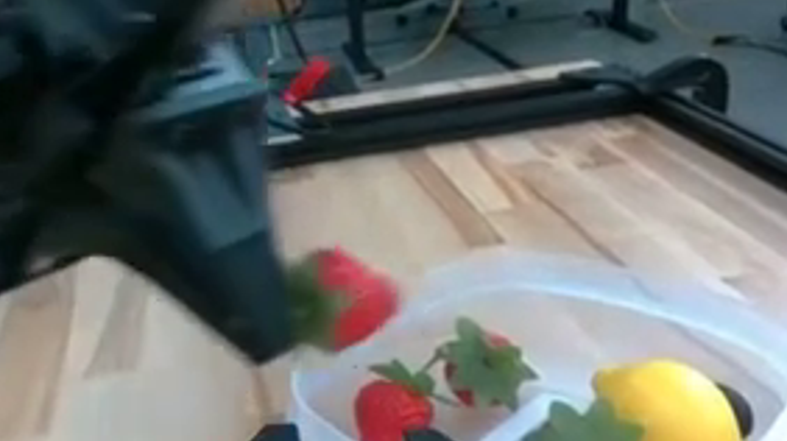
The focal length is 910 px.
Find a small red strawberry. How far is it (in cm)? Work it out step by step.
Pixel: (341, 297)
Opposite edges: (290, 303), (396, 294)
Size in pixels = sqrt((396 - 290)^2 + (303 - 294)^2) = 106 px
Actual size: about 3.3 cm
Distance = focal length * actual size / size in pixels = 910 * 3.3 / 106 = 28.3 cm
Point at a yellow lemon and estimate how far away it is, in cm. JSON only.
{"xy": [660, 392], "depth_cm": 31.9}
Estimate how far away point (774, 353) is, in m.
0.333
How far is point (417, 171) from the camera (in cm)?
67.6
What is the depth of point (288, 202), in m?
0.647
